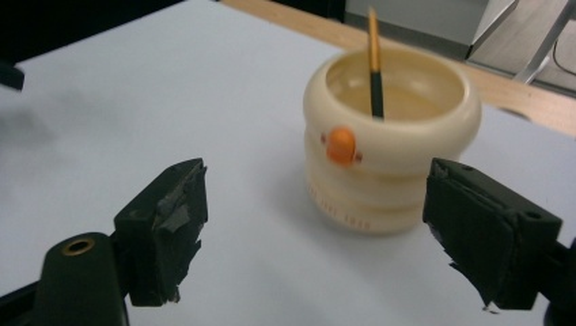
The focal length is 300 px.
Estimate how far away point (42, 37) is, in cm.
69.1
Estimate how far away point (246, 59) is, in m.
0.395
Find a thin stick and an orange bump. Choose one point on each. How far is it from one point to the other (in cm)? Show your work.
Thin stick: pixel (372, 61), depth ≈ 19.7 cm
Orange bump: pixel (341, 144), depth ≈ 15.4 cm
Offset in the image plane ≈ 6.5 cm
Depth offset = 19.7 - 15.4 = 4.3 cm
Straight-line distance = sqrt(offset in the image plane^2 + depth offset^2) = sqrt(6.5^2 + 4.3^2) = 7.8 cm
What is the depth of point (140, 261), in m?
0.068
